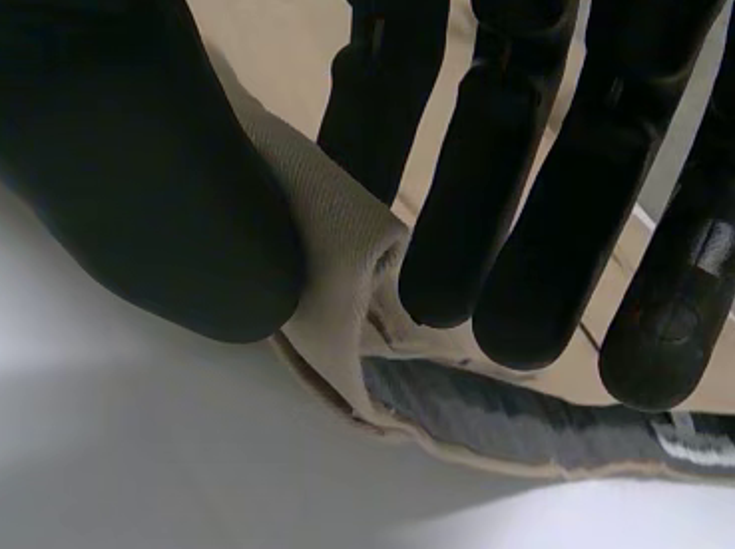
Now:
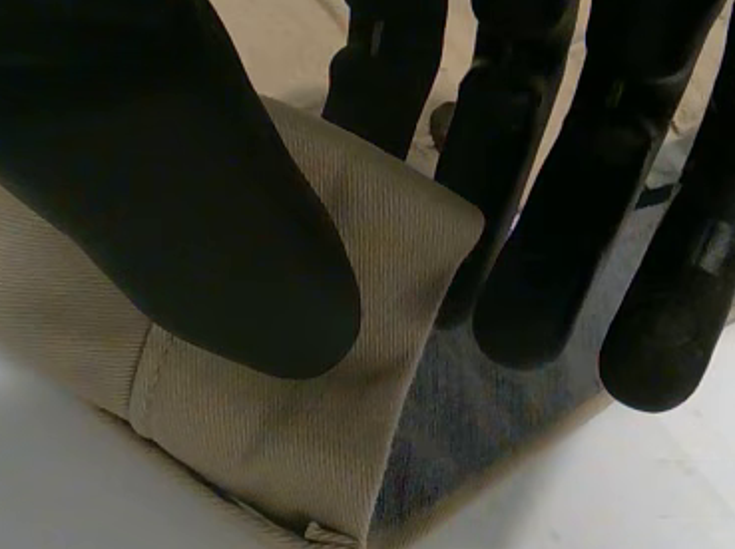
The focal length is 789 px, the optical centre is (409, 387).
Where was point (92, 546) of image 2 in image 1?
out of view
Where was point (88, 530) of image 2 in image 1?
out of view
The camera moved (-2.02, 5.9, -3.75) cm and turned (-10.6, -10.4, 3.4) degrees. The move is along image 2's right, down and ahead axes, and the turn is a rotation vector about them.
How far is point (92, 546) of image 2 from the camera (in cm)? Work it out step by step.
Same point in image 1: out of view, so can't triangulate
Depth ≈ 12.5 cm
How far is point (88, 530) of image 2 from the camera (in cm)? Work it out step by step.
Same point in image 1: out of view, so can't triangulate
Depth ≈ 12.6 cm
